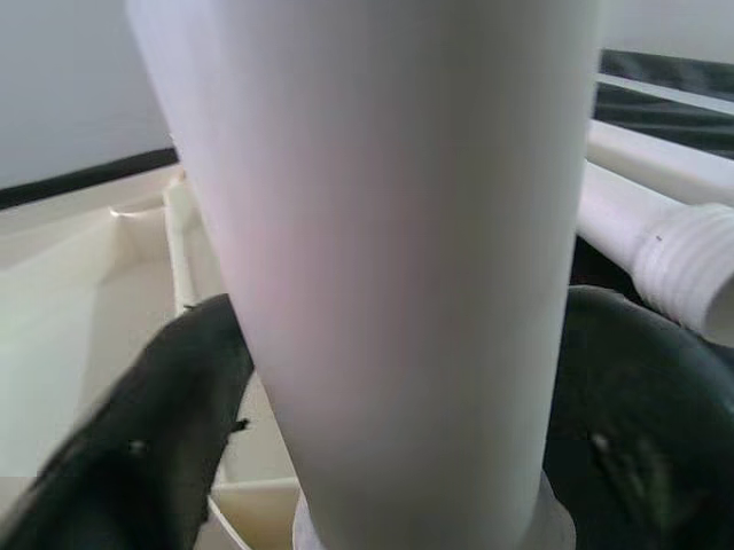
Query: how far between the surface at <508, 83> and the surface at <333, 527>
[A] 97 millimetres
[B] 138 millimetres
[C] 68 millimetres
Result: [C]
Query: how far between the surface at <627, 460> and the surface at <629, 377>
I need it in millimetres. Roughly is fine.
Result: 11 millimetres.
Query: how far between the surface at <342, 499> and the surface at <537, 392>
[A] 10 millimetres
[B] 53 millimetres
[C] 31 millimetres
[D] 18 millimetres
Result: [C]
